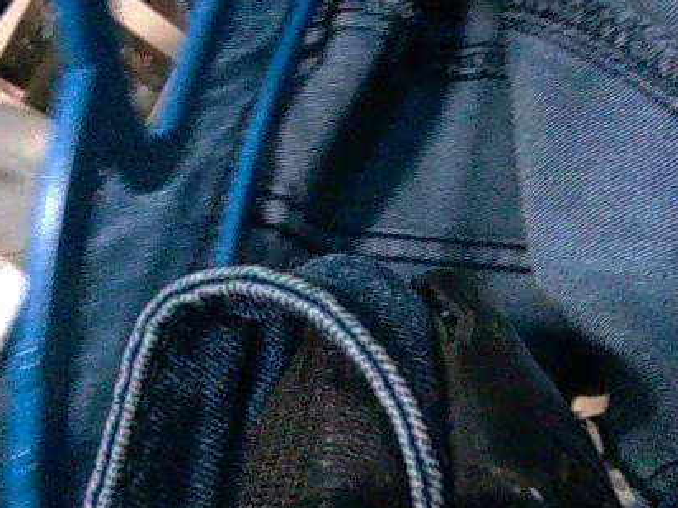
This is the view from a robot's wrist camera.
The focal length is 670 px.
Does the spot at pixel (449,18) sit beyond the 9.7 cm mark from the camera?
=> yes
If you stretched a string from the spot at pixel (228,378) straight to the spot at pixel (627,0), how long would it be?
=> 8.9 cm
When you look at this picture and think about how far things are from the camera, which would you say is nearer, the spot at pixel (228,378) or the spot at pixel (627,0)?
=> the spot at pixel (228,378)
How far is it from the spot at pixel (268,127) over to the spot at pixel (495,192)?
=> 4.5 cm
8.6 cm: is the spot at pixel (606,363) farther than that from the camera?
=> yes
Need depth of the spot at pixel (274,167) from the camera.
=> 12.5 cm
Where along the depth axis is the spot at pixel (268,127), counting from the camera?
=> 12.5 cm
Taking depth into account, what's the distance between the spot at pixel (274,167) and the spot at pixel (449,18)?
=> 4.7 cm
